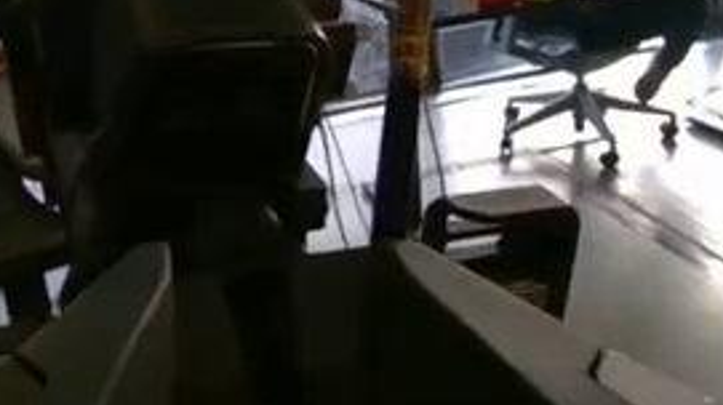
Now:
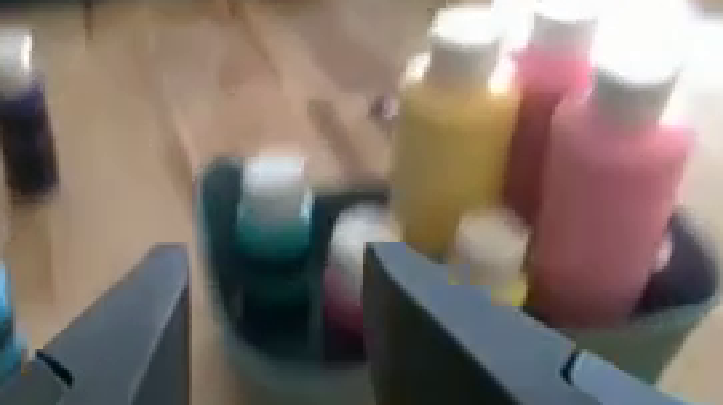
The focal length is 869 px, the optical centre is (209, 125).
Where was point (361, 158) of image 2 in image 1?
out of view
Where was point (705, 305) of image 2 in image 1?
out of view
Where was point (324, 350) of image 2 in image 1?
out of view
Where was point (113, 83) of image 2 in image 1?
out of view
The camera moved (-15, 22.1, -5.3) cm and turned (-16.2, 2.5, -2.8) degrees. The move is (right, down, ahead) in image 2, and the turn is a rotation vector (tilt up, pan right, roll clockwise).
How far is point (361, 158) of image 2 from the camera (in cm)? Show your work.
Same point in image 1: out of view, so can't triangulate
Estimated depth ≈ 54.6 cm
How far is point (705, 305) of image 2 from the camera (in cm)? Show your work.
Same point in image 1: out of view, so can't triangulate
Estimated depth ≈ 32.7 cm
